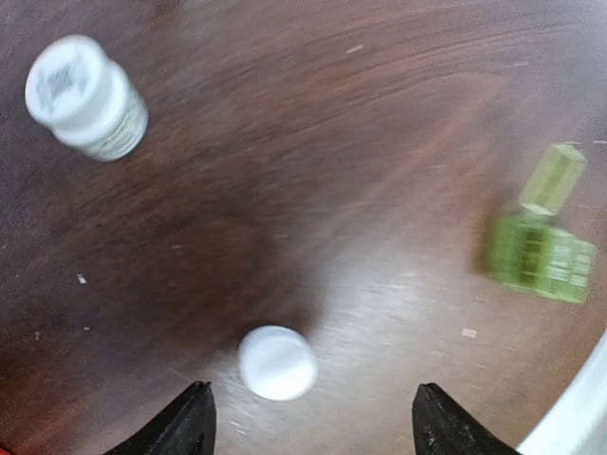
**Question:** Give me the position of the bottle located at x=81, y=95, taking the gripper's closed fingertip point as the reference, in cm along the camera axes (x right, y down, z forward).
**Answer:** -6.2, -9.0, -2.9

